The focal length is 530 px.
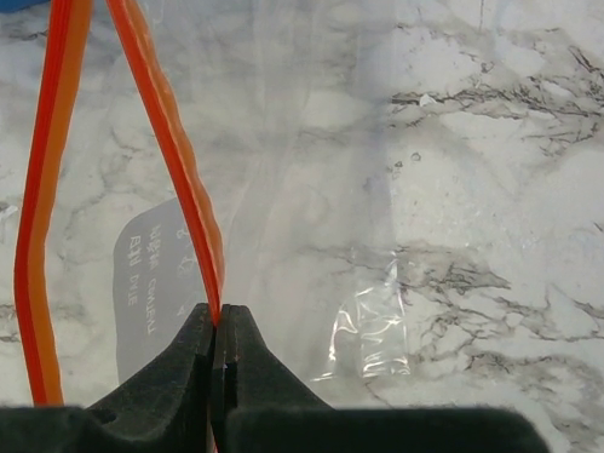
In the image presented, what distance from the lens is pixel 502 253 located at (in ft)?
1.143

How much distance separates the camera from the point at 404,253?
35.0cm

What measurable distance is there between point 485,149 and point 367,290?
11.7 centimetres

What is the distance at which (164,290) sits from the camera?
13.89 inches

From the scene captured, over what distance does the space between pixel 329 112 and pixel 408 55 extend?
62 millimetres

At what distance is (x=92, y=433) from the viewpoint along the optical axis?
36 mm

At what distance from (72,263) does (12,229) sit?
0.170ft

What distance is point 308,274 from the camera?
35.1cm

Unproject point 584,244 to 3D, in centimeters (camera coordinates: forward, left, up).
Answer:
(34.7, -17.5, -1.2)

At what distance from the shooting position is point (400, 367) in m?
0.347

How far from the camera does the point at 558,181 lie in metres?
0.349

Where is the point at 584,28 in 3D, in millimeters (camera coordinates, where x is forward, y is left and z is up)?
(353, -175, 124)

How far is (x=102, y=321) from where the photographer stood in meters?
0.354
